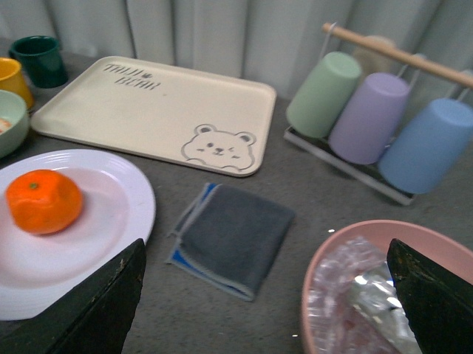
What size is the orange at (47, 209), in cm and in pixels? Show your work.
Actual size: about 7.6 cm
Endpoints: (35, 170), (55, 231)
Apparent size = sqrt((55 - 35)^2 + (231 - 170)^2) = 64 px
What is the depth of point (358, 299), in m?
0.267
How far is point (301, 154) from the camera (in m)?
0.502
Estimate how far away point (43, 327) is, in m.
0.063
